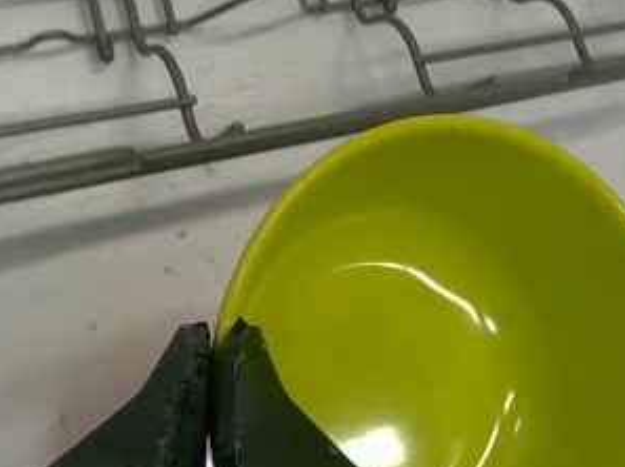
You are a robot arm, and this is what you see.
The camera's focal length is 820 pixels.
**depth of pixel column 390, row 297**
205 millimeters.

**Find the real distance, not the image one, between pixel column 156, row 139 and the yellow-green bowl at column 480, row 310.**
166 millimeters.

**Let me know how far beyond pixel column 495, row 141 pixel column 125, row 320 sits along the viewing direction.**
138 millimeters.

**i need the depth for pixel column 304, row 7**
357 millimeters.

